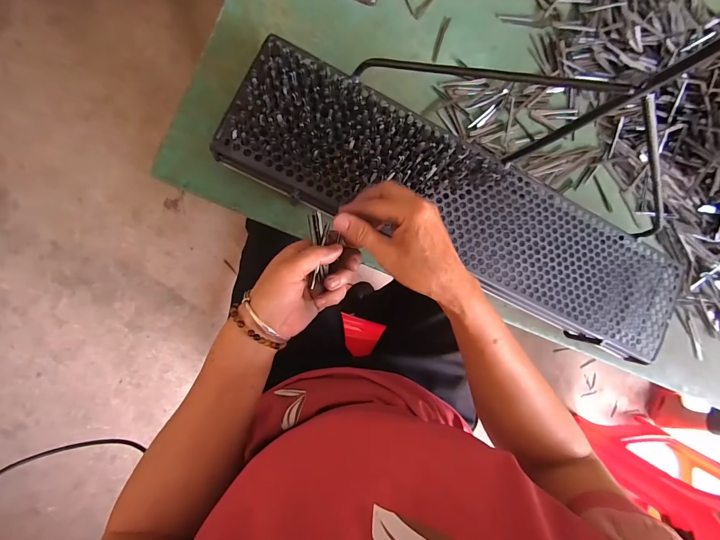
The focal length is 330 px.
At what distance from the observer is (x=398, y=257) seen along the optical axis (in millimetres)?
288

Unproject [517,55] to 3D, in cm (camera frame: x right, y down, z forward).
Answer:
(22.9, -31.2, 48.6)

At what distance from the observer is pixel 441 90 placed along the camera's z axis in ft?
1.51

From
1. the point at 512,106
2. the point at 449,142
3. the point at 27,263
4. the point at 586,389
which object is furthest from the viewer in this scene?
the point at 586,389

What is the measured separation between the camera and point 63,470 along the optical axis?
931mm

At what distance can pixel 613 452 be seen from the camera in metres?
1.05

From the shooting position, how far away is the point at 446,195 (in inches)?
15.50

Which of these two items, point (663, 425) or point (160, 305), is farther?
point (663, 425)

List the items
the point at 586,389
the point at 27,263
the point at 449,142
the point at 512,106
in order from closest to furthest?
the point at 449,142
the point at 512,106
the point at 27,263
the point at 586,389

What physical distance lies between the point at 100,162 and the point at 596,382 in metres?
1.75

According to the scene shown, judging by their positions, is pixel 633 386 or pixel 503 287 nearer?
pixel 503 287

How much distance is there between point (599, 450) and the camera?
106.6 cm

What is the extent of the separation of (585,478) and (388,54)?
1.709 feet

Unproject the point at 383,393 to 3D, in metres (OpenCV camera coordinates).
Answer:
(0.028, 0.146, 0.396)

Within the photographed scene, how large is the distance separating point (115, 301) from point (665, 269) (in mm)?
1221

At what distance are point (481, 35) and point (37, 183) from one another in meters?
1.11

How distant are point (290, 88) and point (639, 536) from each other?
1.519 ft

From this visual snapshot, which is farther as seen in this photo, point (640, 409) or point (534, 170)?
point (640, 409)

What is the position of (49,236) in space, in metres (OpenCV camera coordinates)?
(-0.855, -0.093, 0.920)

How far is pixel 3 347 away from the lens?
89.3cm

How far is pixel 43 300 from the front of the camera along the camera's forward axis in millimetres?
905

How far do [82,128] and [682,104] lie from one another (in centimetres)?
128.6

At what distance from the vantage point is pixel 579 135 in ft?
1.67
